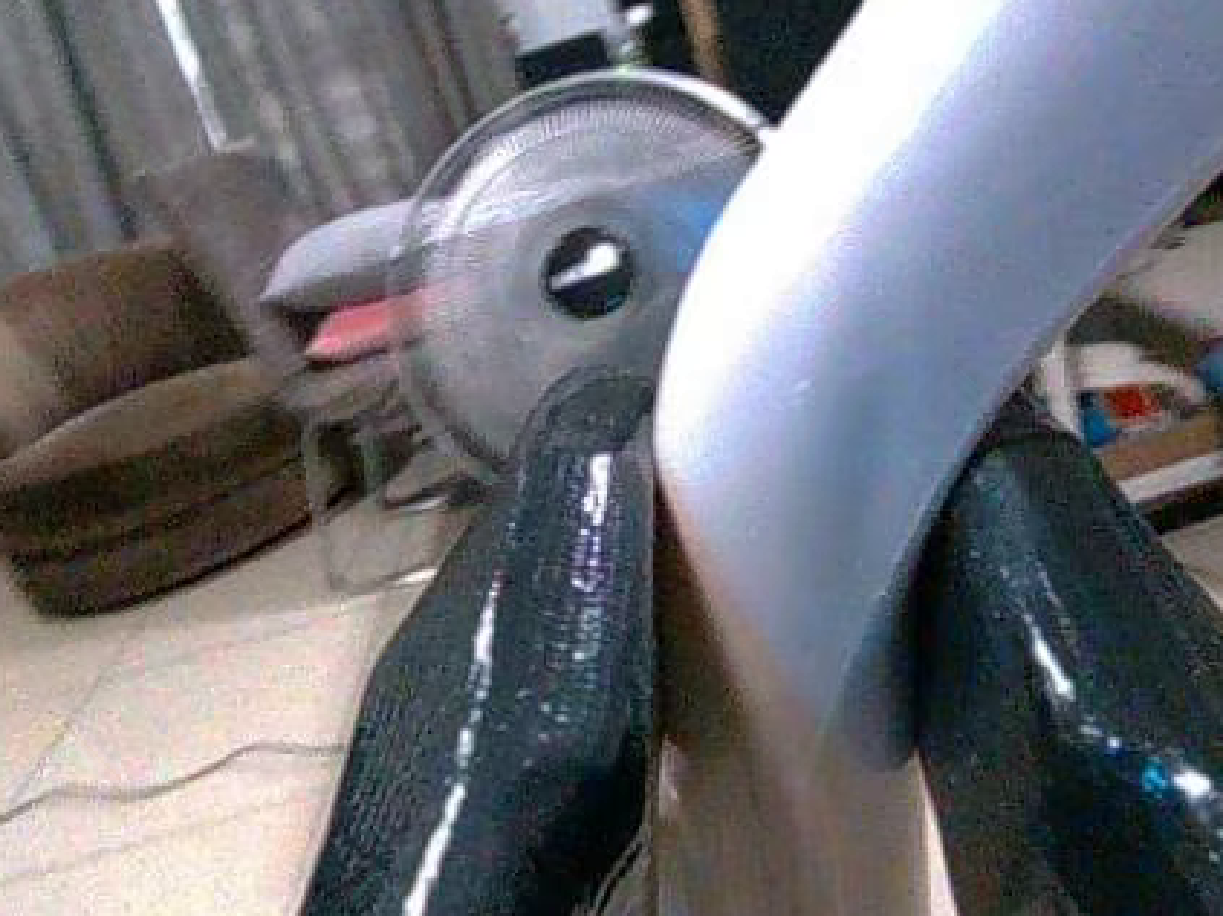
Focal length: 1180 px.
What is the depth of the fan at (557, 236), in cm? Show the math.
True size ≈ 39.6 cm
Edge pixels: (457, 455), (634, 71)
Size in the image = √((634 - 457)² + (455 - 71)²) = 423 px
Distance from the camera = focal length · true size / size in the image = 1180 · 39.6 / 423 = 110.5 cm
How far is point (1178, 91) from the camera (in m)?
0.068
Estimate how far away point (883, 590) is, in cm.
7.3
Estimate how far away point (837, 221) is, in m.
0.070
